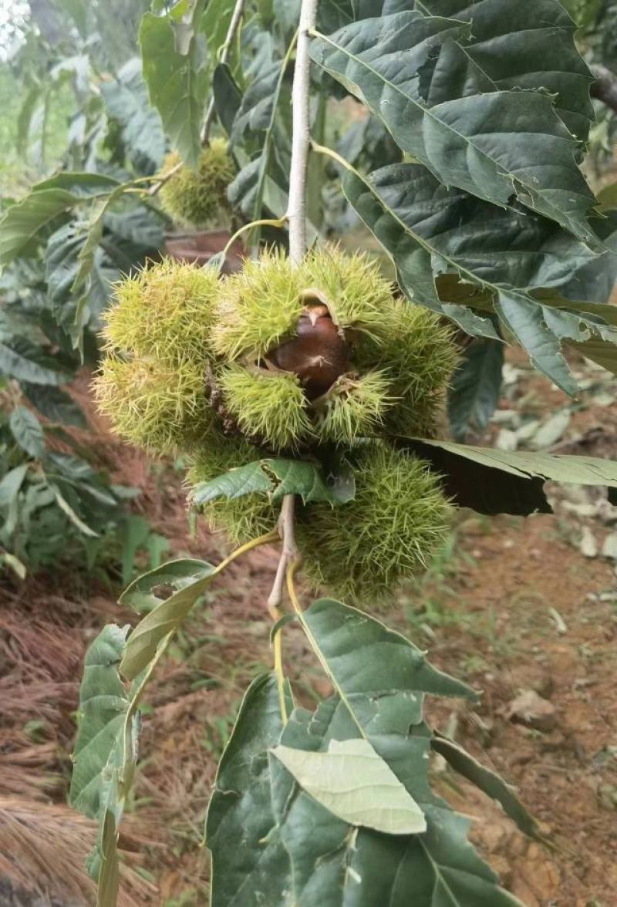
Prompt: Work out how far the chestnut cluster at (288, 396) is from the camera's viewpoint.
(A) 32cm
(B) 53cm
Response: A

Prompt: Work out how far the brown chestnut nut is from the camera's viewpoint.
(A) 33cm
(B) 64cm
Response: A

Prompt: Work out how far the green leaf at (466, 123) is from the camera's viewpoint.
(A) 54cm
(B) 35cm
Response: B

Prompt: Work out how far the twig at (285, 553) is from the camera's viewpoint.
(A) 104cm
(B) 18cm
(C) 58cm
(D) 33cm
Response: D

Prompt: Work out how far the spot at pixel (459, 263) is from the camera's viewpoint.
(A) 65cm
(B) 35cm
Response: B

